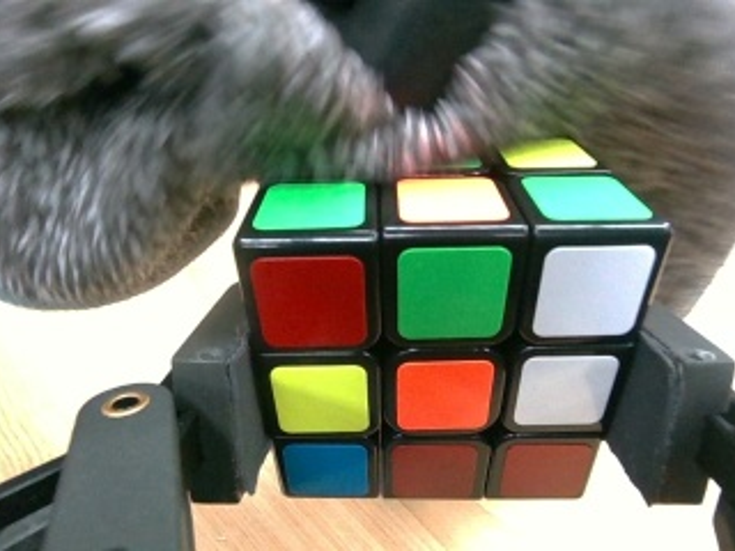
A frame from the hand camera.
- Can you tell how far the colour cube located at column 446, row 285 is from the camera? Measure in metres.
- 0.071 m
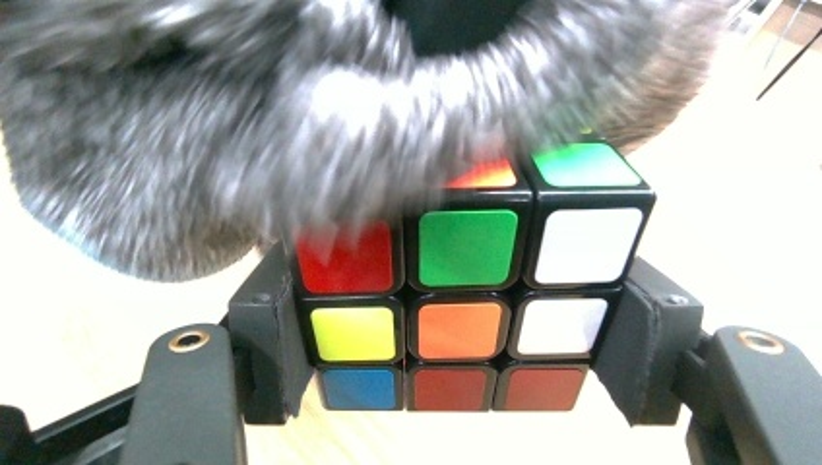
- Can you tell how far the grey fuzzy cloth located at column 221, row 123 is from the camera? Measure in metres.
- 0.077 m
